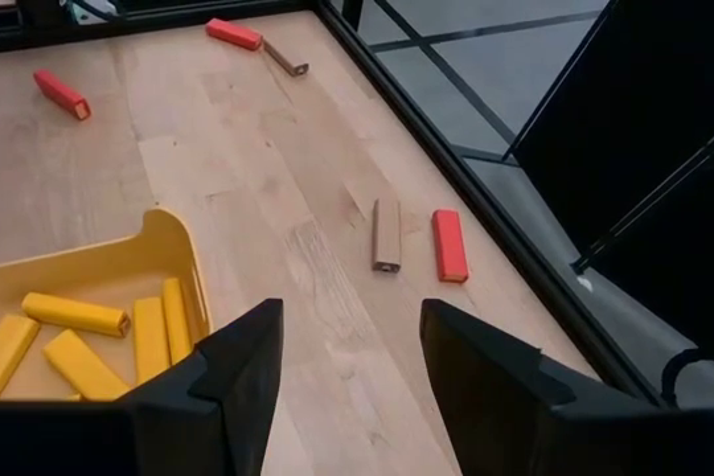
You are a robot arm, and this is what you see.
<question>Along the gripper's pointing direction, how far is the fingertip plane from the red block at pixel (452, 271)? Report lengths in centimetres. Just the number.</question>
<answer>25.4</answer>
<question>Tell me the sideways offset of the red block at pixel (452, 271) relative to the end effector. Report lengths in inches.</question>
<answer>right by 4.4</answer>
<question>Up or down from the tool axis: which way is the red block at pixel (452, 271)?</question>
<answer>down</answer>
